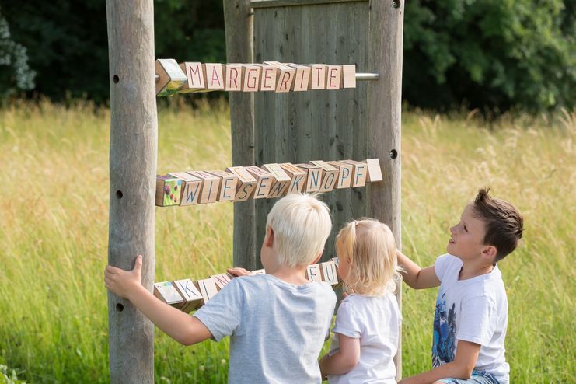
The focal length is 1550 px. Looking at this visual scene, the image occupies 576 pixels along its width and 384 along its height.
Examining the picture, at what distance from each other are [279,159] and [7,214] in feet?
8.02

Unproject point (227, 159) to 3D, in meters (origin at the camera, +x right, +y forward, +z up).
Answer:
(-0.57, 14.55, 0.30)

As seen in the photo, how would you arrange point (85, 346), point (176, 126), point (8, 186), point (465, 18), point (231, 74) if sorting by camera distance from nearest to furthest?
point (231, 74) → point (85, 346) → point (8, 186) → point (176, 126) → point (465, 18)

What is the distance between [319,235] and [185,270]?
4.46 m

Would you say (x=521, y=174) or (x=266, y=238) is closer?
(x=266, y=238)

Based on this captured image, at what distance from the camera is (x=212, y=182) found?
5.52 metres

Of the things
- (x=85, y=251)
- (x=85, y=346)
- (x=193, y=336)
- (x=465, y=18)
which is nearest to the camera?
(x=193, y=336)

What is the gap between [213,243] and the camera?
10289 millimetres

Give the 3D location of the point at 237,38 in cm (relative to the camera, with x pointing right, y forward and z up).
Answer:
(-29, 880, 87)

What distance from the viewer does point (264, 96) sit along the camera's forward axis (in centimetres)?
942

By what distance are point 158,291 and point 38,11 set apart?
26829 mm

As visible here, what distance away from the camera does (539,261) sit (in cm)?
1009

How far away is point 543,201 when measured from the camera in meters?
11.3

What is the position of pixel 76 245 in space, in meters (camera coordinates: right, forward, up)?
(-1.39, 10.16, -0.35)

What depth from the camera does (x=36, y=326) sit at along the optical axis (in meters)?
8.64

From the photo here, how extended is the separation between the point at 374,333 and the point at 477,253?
62cm

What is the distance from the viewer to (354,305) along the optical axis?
5508 millimetres

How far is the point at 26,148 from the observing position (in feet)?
55.0

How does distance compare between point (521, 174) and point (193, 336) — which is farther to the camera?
point (521, 174)

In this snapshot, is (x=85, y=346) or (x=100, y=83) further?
(x=100, y=83)

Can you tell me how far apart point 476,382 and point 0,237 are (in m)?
5.45

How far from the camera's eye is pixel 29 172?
1359cm

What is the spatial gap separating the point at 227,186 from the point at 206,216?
5723 mm
